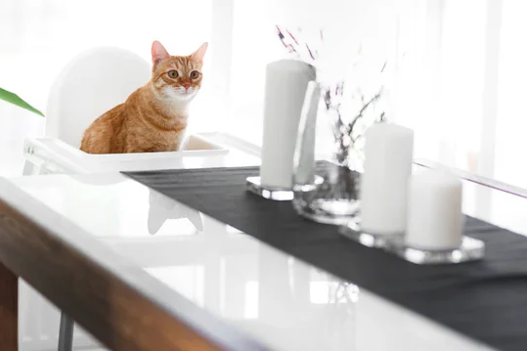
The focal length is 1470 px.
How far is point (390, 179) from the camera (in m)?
2.08
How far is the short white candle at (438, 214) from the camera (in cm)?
201.4
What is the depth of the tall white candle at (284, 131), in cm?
236.9
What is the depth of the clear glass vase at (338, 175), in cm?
219.5
